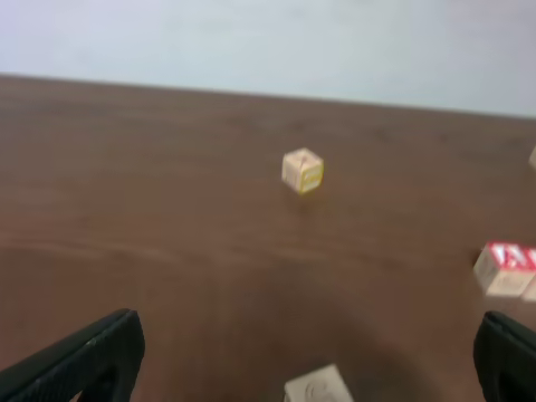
Operator: sideways offset the block near <302, 169> vs gripper
Robot: left 0.4 cm
Operator: How far does the TCP still need to travel forward to reach the level of the block near <302, 169>?
Robot: ~26.2 cm
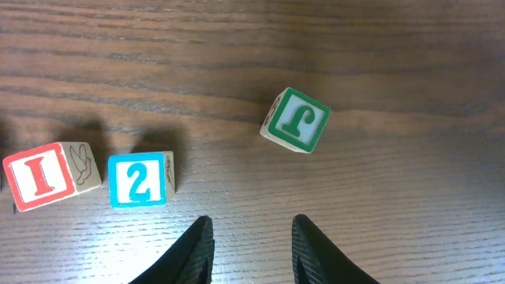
Operator: sideways offset the block near <140, 170> vs gripper
Robot: left 5.9 cm
Operator: How far does the TCP still need to travel forward to reach the level of the block near <140, 170>?
Robot: ~4.7 cm
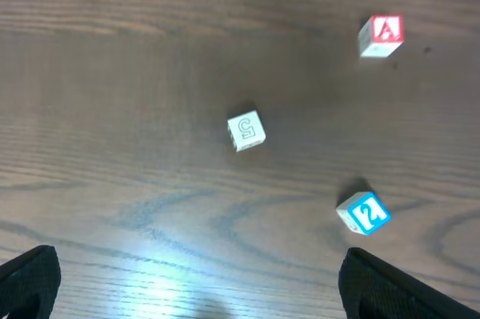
Operator: sideways offset the cube near <381, 32> vs gripper
Robot: right 18.6 cm
Operator: How far does the TCP still need to travel forward to reach the level of the block near <245, 129>?
Robot: ~21.2 cm
